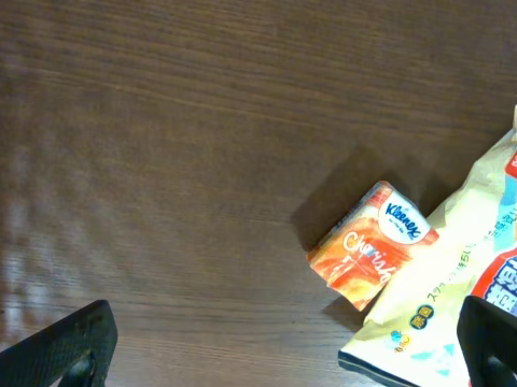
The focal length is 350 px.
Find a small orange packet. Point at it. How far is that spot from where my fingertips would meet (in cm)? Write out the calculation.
Where the fingertips would meet: at (285, 317), depth ≈ 9.5 cm
Small orange packet: at (361, 253), depth ≈ 22.7 cm
Ahead = object depth − fingertip depth = 22.7 − 9.5 = 13.2 cm
Right of the fingertips ≈ 4.8 cm
Down from the fingertips ≈ 0.5 cm
Total distance = √(ahead² + right² + down²) = √(13.2² + 4.8² + 0.5²) = 14.1 cm
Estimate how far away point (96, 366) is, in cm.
8.5
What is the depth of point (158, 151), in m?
0.238
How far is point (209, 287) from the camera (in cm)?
26.0
